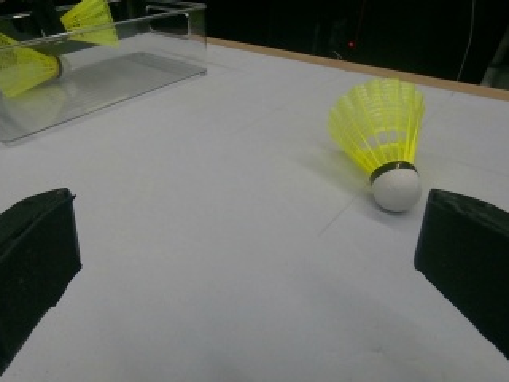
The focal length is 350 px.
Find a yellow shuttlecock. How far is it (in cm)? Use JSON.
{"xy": [377, 112], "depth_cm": 22.0}
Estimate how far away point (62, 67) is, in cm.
30.0
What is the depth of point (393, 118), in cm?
21.9
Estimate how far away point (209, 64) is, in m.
0.466
